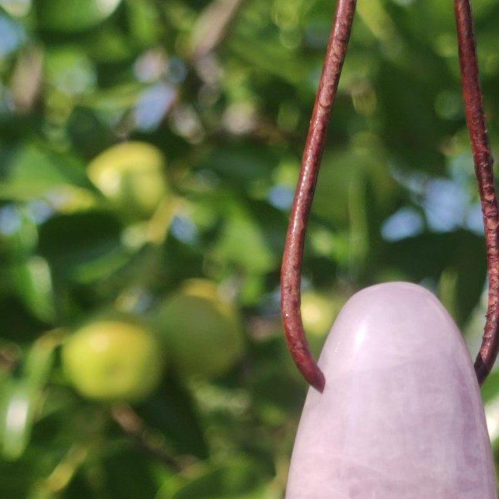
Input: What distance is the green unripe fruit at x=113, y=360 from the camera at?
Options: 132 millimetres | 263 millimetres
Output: 263 millimetres
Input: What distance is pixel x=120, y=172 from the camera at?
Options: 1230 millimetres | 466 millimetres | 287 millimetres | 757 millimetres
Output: 287 millimetres
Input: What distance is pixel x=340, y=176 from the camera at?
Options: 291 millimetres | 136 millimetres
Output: 291 millimetres
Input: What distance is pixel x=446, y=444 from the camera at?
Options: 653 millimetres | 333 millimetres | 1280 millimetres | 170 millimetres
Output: 170 millimetres
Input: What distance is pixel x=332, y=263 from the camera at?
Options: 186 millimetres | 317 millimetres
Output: 317 millimetres
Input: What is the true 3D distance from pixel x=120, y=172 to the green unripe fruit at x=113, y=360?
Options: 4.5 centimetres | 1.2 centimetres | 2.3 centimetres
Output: 4.5 centimetres
